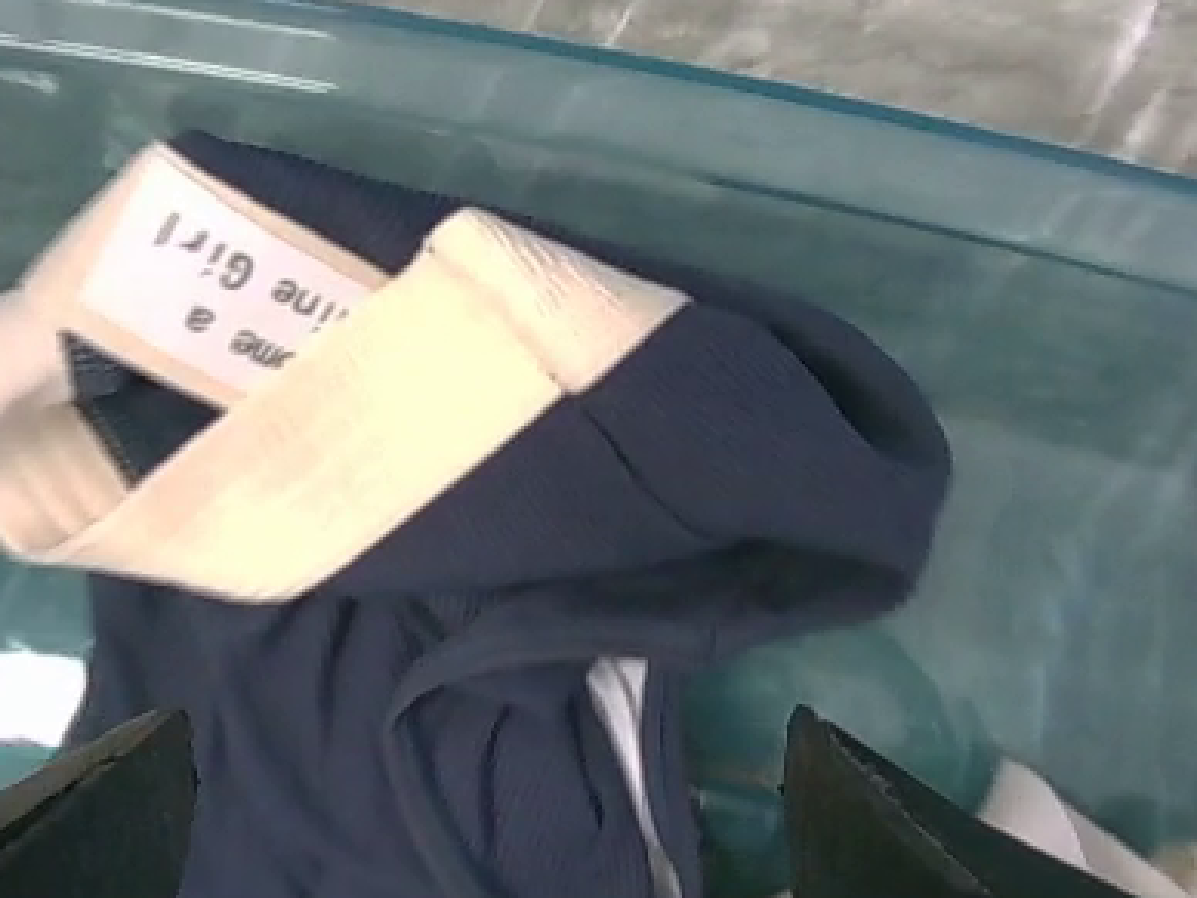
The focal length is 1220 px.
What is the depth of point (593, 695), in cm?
24.8
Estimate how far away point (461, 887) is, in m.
0.25
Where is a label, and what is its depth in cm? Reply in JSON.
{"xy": [202, 282], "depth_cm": 20.4}
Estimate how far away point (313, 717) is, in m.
0.24
